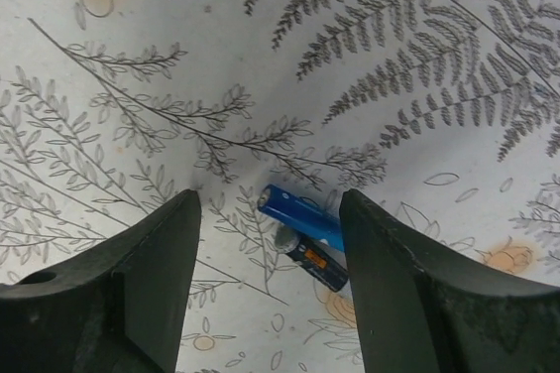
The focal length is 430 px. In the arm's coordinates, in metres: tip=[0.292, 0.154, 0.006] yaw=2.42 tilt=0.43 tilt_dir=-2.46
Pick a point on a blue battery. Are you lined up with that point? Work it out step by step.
Blue battery: at (280, 204)
Going straight down, the gripper lands at: (269, 197)
Error right in the image ≈ 0.004 m
Error up in the image ≈ -0.002 m
Image right, in the arm's axes = (cos(yaw), sin(yaw)) = (cos(2.42), sin(2.42)) = (-0.751, 0.661)
Image up, in the arm's axes = (-sin(yaw), cos(yaw)) = (-0.661, -0.751)
Move = error right × image right + error up × image up = 0.004 × (-0.751, 0.661) + (-0.002) × (-0.661, -0.751) = (-0.002, 0.004) m
Goal = tip + move = (0.292, 0.154) + (-0.002, 0.004) = (0.290, 0.158) m
Distance to move = √((-0.002)² + 0.004²) = 0.004 m
Lined up (within 0.02 m)? 0.004 < 0.02, so yes
